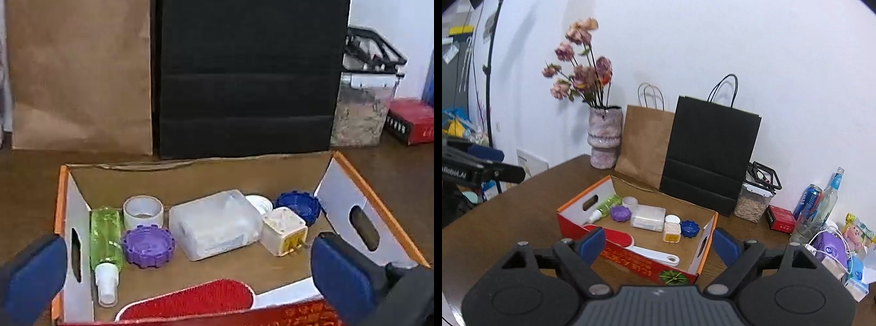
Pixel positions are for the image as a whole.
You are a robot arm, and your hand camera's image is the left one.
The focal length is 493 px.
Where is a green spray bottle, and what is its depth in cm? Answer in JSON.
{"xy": [105, 234], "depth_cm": 49.8}
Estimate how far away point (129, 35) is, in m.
0.645
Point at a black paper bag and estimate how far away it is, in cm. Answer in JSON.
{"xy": [252, 36], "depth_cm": 62.8}
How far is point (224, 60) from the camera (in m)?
0.638
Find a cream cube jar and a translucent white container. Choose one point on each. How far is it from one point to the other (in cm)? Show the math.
Cream cube jar: pixel (284, 231), depth ≈ 50.4 cm
Translucent white container: pixel (216, 224), depth ≈ 50.4 cm
Offset across the image ≈ 7.2 cm
Depth offset = 50.4 - 50.4 = 0.0 cm
Total distance = √(offset across the image² + depth offset²) = √(7.2² + 0.0²) = 7.2 cm
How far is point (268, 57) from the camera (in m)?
0.642
